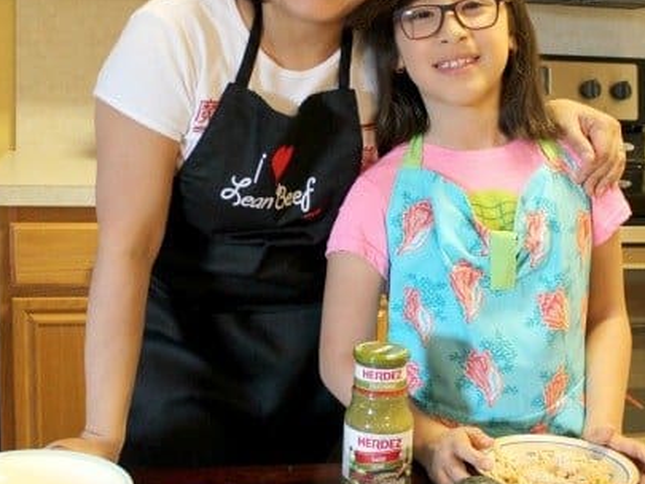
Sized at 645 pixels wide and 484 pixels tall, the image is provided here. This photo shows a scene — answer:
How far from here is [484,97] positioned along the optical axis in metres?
1.31

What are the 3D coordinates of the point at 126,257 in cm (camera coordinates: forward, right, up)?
(126, -24, -2)

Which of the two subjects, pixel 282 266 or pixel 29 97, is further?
pixel 29 97

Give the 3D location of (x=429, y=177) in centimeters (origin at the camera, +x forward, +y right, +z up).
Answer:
(127, 13, 8)

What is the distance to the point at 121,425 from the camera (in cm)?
123

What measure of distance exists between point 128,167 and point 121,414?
0.30 meters

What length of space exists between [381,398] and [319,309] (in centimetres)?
49

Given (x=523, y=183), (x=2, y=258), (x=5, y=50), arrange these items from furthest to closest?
1. (x=5, y=50)
2. (x=2, y=258)
3. (x=523, y=183)

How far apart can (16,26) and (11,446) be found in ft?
3.49

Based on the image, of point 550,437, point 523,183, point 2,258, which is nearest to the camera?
point 550,437

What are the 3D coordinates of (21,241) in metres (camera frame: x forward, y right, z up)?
(2.19, -0.63, 0.00)

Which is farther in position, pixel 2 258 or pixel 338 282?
pixel 2 258

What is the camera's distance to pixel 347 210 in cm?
127

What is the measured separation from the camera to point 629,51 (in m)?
2.96

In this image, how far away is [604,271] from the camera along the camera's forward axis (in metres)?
1.33

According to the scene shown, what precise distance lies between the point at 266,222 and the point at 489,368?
1.19ft

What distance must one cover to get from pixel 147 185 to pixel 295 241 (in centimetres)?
22

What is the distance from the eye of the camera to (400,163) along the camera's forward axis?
4.28 feet

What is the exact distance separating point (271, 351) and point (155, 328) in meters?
0.16

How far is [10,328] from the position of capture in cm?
225

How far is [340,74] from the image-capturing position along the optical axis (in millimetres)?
1384

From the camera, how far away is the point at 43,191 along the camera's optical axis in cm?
217

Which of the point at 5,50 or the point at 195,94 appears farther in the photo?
the point at 5,50
